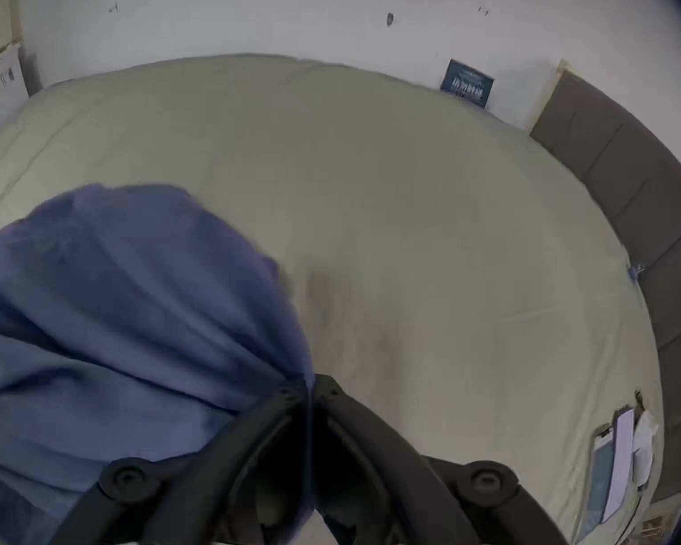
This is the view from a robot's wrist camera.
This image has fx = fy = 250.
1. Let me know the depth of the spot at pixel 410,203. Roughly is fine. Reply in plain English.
I'd estimate 10 inches.
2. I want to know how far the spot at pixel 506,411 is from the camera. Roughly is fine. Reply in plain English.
6 inches or so.
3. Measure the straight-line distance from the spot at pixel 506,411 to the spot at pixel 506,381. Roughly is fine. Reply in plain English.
It comes to 1 inch.
